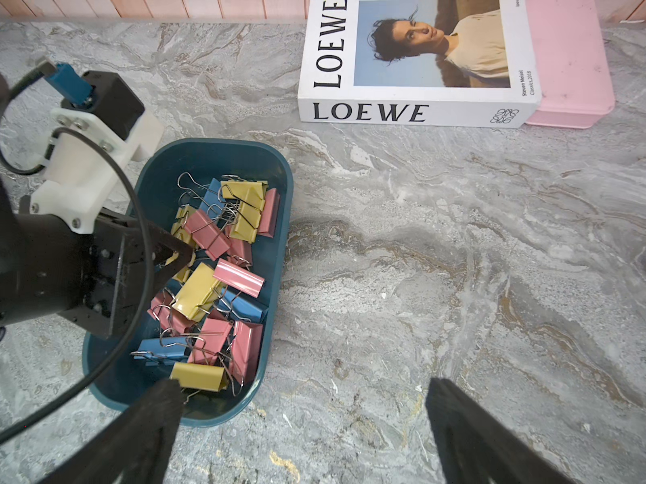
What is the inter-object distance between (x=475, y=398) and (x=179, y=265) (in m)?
0.30

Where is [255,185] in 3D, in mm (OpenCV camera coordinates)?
(-79, -61, 309)

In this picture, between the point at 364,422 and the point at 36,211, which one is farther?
the point at 364,422

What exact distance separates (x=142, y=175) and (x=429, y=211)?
1.040 ft

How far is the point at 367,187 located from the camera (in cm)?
33.4

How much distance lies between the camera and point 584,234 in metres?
0.31

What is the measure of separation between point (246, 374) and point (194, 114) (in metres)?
0.33

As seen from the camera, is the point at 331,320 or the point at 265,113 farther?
the point at 265,113

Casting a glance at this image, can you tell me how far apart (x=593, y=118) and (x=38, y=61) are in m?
0.82

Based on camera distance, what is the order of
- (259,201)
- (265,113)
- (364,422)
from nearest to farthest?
(364,422) → (259,201) → (265,113)

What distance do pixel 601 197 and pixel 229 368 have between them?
438mm

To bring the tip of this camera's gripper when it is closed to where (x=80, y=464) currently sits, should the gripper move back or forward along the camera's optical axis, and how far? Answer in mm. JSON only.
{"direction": "back", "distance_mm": 41}

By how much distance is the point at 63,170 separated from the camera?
0.518 feet

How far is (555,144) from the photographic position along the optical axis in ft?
1.12

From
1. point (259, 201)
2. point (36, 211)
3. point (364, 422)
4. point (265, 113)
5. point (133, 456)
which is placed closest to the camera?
point (133, 456)

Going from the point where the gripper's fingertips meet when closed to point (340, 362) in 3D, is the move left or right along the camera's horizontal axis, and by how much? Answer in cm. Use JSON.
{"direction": "right", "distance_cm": 2.2}

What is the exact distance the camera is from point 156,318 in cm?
28.2

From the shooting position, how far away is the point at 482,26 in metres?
0.35

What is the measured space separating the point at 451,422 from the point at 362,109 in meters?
0.32

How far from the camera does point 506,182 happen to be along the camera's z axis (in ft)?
1.08

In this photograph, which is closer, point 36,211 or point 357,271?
point 36,211

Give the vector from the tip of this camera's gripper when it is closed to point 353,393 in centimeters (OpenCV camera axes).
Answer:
(3.5, 8.9, 17.4)

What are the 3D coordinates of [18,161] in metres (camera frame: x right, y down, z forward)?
(-0.449, -0.111, 0.368)

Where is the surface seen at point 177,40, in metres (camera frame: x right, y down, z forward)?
(-0.238, -0.307, 0.424)

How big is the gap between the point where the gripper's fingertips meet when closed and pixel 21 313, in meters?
0.16

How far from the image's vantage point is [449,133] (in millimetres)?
351

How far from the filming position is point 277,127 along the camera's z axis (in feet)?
1.20
